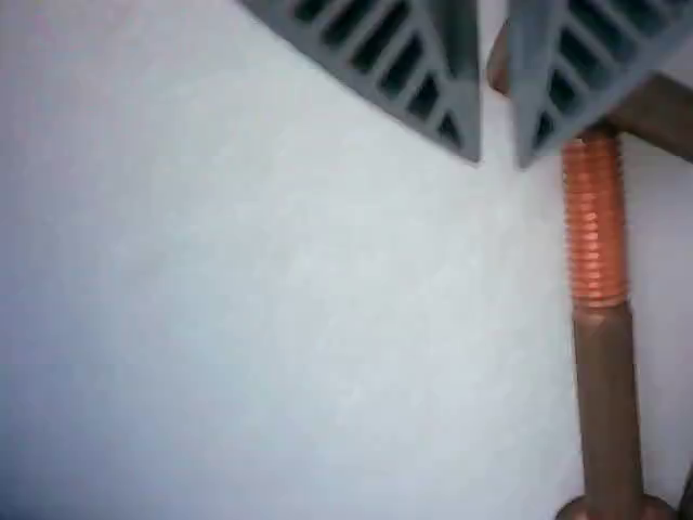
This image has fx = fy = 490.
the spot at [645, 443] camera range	153 mm.
